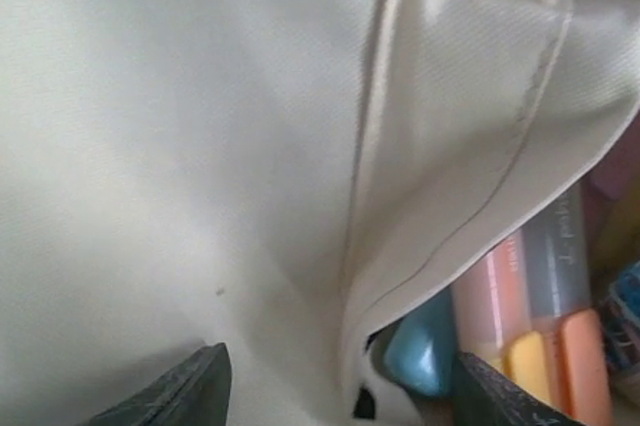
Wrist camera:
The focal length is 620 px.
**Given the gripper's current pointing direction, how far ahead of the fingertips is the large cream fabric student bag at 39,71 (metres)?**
0.025

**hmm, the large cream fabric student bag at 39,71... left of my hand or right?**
left

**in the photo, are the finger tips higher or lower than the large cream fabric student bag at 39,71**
lower

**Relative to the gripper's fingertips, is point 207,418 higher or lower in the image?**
lower

